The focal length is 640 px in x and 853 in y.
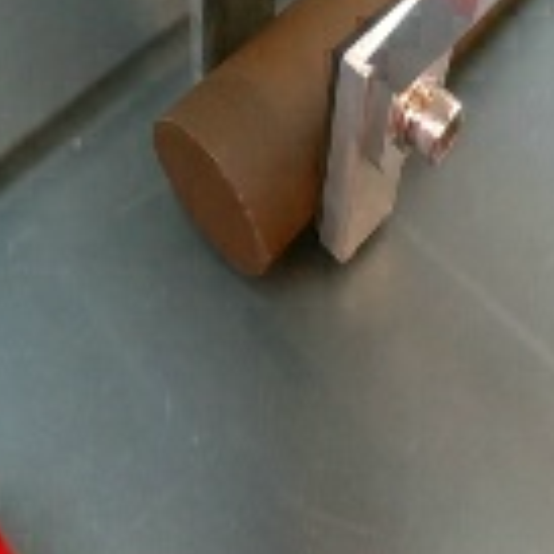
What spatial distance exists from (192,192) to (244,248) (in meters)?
0.017

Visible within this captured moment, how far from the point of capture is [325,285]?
0.468ft

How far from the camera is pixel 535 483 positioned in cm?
12.3

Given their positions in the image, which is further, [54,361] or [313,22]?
[313,22]

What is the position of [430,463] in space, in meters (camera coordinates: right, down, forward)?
(0.030, 0.027, 0.124)

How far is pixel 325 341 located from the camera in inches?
5.36

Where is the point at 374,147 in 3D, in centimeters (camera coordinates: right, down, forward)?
(2.0, -2.0, 13.2)

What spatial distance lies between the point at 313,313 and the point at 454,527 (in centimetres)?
4.3

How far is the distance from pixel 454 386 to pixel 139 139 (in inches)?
3.53

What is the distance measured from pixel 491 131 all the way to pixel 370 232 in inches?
1.80

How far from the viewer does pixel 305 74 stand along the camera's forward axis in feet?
0.484

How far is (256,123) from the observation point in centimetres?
14.2

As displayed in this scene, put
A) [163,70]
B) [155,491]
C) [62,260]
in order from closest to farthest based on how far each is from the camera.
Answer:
1. [155,491]
2. [62,260]
3. [163,70]

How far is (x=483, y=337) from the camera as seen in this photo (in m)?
0.137

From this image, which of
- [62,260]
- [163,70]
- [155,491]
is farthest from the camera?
[163,70]

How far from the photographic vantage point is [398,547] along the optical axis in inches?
4.58

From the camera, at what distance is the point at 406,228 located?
0.151 metres

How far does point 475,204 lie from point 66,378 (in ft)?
0.325

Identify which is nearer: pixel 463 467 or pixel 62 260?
pixel 463 467

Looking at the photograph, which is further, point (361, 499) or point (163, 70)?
point (163, 70)

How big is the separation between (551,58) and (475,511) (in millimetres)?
107

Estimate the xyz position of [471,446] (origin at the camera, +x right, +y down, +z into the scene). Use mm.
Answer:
(38, 25, 126)

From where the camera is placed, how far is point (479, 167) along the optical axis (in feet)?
0.526
